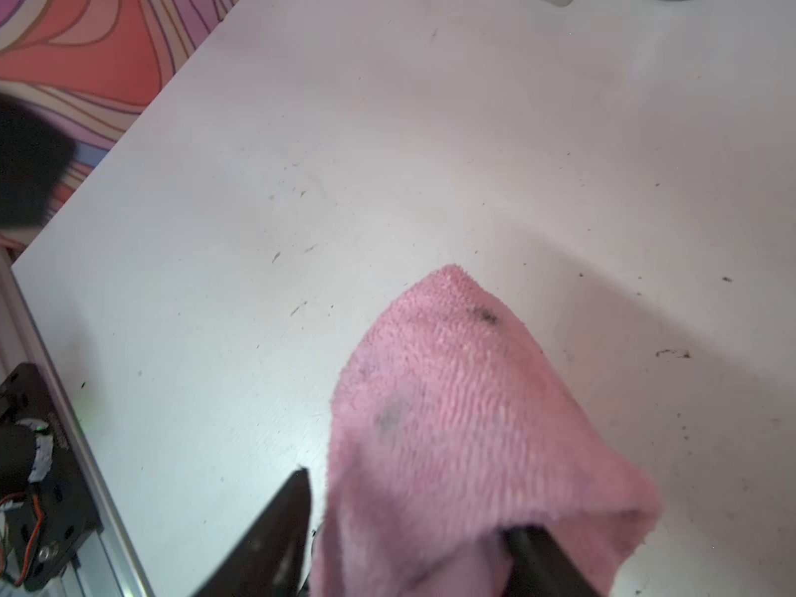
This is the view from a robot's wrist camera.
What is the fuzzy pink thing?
It is a piece of soft cloth, like a small towel.
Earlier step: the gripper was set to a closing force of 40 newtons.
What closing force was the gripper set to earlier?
It was set to 40 newtons.
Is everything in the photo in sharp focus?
No, the things closest to the camera, such as the dark fingers at the bottom, are blurry.
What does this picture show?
A gripper's dark fingers hold a fuzzy pink cloth with a few grey stains over a white surface covered in small dark marks, with a colourful patterned material and some electronic parts at the left.
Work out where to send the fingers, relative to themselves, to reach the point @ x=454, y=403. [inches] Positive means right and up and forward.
(0.5, 1.2, 0.0)
